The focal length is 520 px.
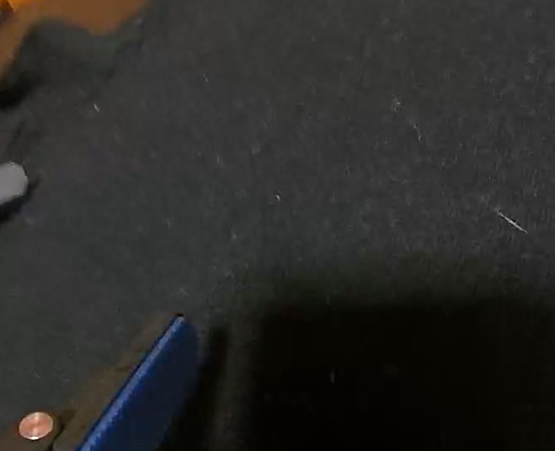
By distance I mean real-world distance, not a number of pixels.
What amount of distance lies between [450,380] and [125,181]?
0.534 feet

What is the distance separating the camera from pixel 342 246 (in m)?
0.156

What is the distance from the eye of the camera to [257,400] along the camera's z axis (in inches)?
5.51

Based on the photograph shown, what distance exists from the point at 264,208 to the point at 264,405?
0.069m

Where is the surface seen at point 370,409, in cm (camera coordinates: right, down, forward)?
(2.1, 4.7, 12.4)

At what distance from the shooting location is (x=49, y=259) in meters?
0.220

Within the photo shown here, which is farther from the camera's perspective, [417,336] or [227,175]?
[227,175]

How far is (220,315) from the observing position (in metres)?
0.163

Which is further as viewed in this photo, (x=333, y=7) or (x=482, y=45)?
(x=333, y=7)

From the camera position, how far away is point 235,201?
188 mm

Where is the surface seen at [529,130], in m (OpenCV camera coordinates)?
(0.078, -0.029, 0.147)

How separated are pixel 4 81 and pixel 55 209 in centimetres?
20.7

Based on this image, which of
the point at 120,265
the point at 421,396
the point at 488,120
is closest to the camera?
the point at 421,396

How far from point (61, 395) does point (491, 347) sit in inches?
5.76

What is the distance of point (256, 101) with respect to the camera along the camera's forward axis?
21.6 centimetres

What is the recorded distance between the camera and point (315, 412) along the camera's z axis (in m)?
0.130

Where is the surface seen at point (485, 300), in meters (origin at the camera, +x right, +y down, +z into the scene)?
(0.052, 0.020, 0.125)

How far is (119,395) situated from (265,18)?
0.711ft

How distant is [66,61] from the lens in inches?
13.19

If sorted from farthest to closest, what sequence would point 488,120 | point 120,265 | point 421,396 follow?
point 120,265 > point 488,120 > point 421,396

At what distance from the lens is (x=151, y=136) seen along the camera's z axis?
23.5 cm

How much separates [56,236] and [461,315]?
0.596ft
